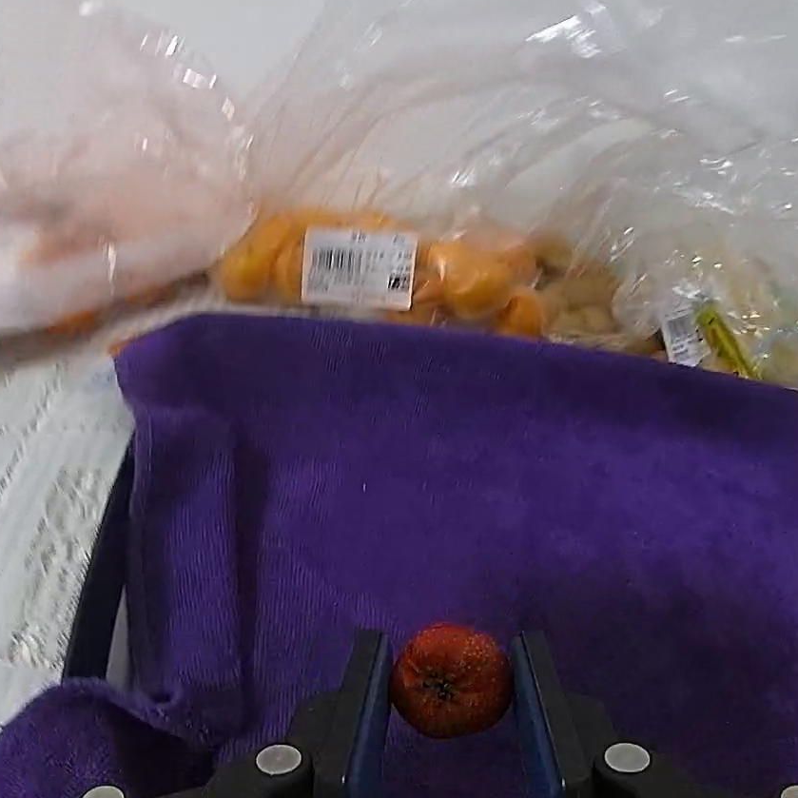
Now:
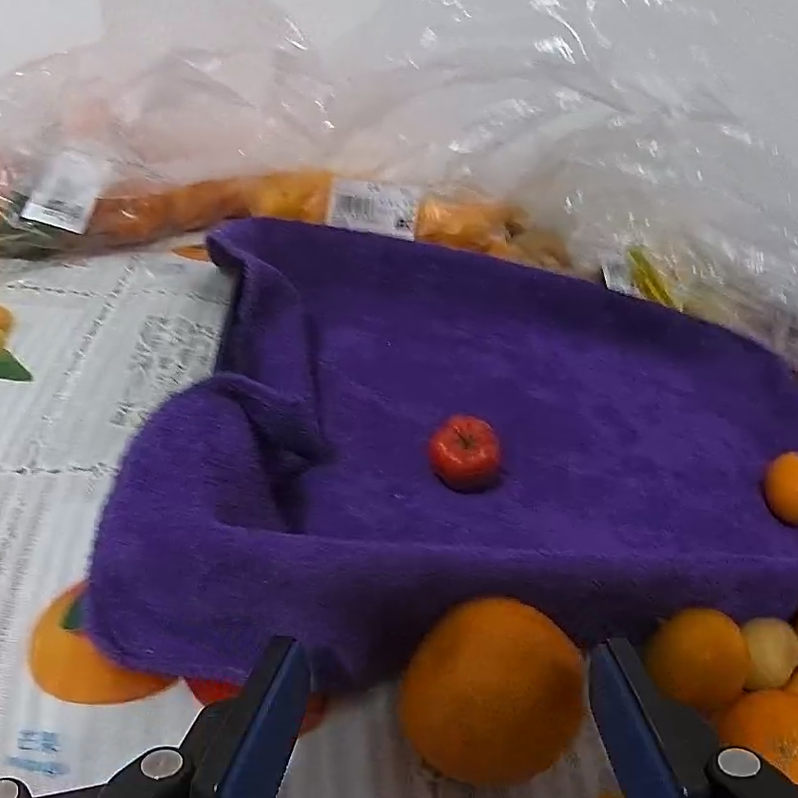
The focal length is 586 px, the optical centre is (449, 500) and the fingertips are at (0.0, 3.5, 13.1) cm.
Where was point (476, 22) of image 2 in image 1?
[447, 2]
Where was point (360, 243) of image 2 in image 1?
[322, 337]
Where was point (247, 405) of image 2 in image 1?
[112, 710]
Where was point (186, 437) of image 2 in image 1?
[24, 793]
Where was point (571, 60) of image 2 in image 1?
[593, 54]
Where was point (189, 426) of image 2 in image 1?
[30, 771]
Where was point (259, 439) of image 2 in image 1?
[134, 747]
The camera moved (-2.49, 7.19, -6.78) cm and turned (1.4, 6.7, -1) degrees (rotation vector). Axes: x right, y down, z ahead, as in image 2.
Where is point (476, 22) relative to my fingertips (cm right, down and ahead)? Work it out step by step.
Same point in image 1: (447, 2)
Lens distortion: too large to triangulate
Depth by eye ≈ 17.8 cm
Right of the camera ≈ 1.1 cm
Down from the camera ≈ -19.3 cm
From the fingertips = (right, down, depth) - fingertips = (1.1, -19.3, 17.8) - (0.0, 3.5, 13.1) = (1.1, -22.8, 4.7) cm
If I closed now, would that point be between the fingertips? no
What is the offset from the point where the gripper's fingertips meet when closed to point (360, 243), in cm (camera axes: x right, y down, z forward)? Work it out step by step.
Same point in image 1: (322, 337)
Lens distortion: large, but it mostly cancels out here
With the camera's turn undone = (322, 337) rotated by (-1.4, -6.7, 1) degrees = (252, 344)
Disparity in x = 252 - 360 = -108 px
Pixels from centre = 252 - 449 = -197 px
Depth = (focal length · move right - pixels from centre · move ahead) / disparity = (586 · (-2.49) - (-197) · (-6.78)) / (-108) = (-1459.14 - 1335.66) / (-108) = -2794.8 / (-108) = 25.9 cm
Right of the camera ≈ -4.3 cm
Down from the camera ≈ -12.3 cm
From the fingertips = (right, down, depth) - fingertips = (-4.3, -12.3, 25.9) - (0.0, 3.5, 13.1) = (-4.3, -15.8, 12.8) cm
If I closed now, would that point be between the fingertips? no
